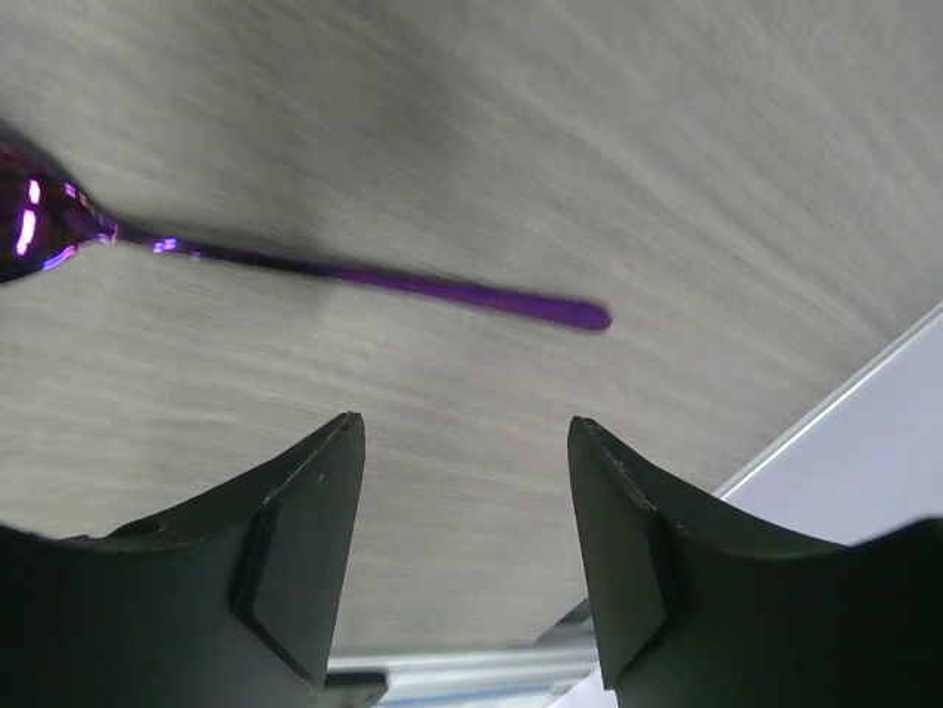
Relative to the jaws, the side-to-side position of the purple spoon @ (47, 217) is 93 millimetres to the left.
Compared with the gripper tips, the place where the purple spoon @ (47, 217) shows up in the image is higher.
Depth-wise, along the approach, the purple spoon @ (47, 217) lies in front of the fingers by 24 millimetres.
